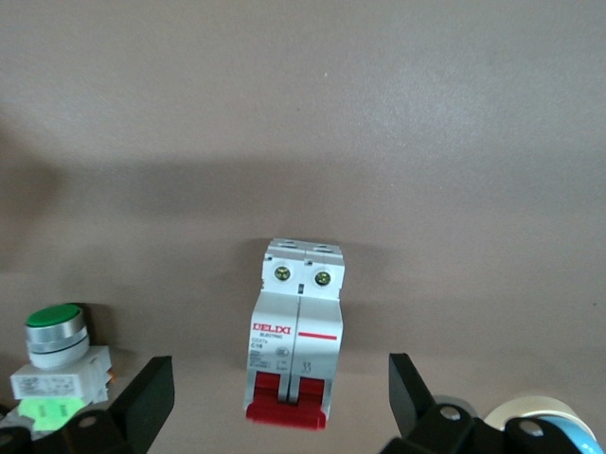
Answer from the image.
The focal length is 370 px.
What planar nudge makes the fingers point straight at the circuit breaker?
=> 7 millimeters to the right, 16 millimeters up.
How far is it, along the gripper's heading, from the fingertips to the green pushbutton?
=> ~30 millimeters.
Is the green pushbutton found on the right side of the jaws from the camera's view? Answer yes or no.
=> No.
